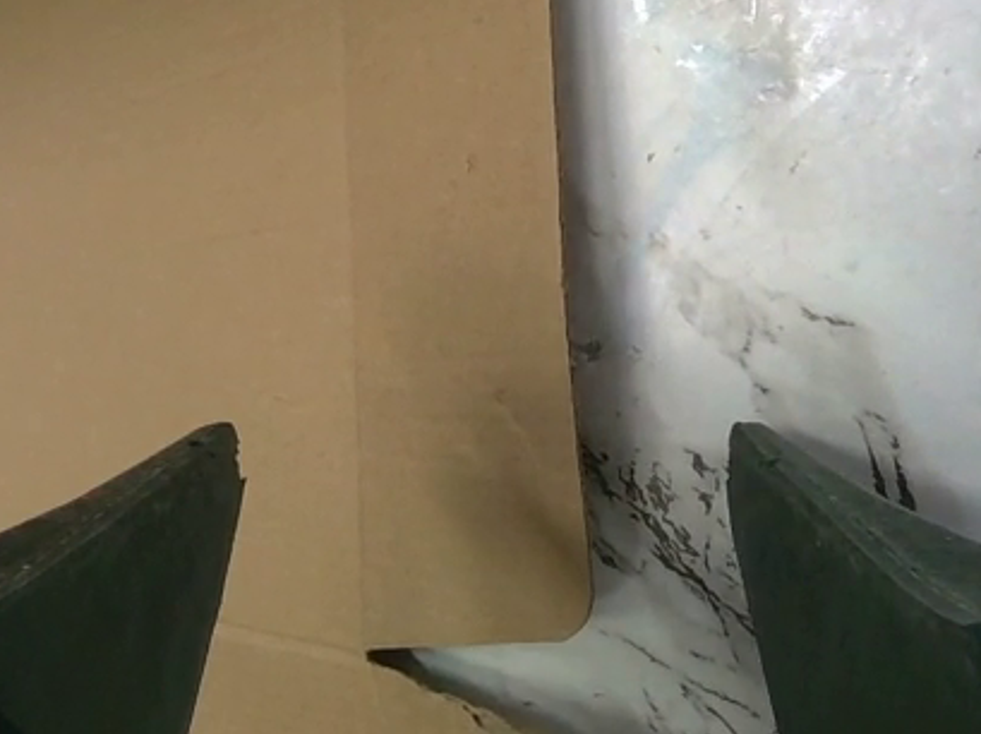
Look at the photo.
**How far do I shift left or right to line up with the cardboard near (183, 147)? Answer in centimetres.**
Left by 7.7 cm

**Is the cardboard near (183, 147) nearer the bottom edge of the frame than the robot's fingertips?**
No

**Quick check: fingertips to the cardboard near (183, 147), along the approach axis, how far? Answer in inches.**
4.0 in

